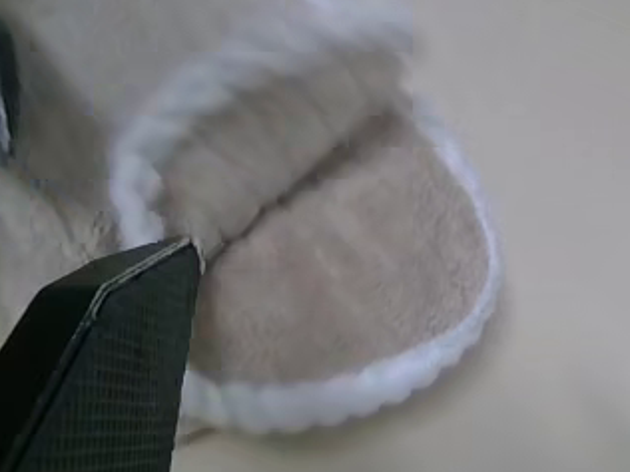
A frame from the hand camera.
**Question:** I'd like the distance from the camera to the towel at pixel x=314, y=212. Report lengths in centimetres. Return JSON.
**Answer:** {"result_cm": 21.5}

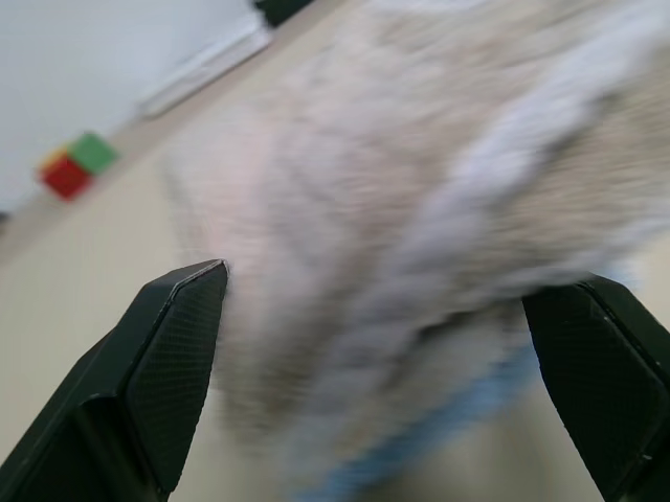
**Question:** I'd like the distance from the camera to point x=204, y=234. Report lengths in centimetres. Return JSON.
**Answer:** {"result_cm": 12.5}

